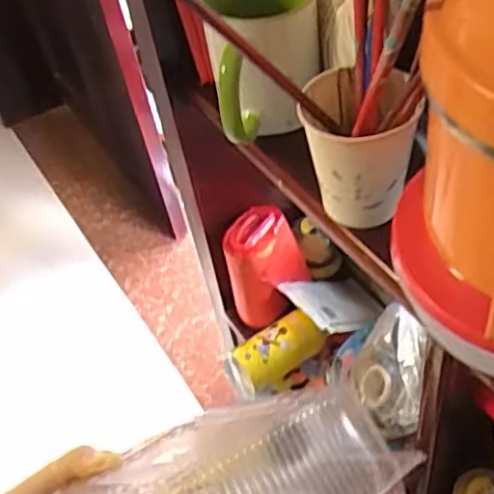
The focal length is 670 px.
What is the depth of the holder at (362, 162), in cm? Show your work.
Endpoints: (347, 66), (348, 228)
Actual size ~ 10.4 cm
Apparent size = sqrt((348 - 347)**2 + (228 - 66)**2) = 162 px
Distance = focal length * actual size / apparent size = 670 * 10.4 / 162 = 43.0 cm
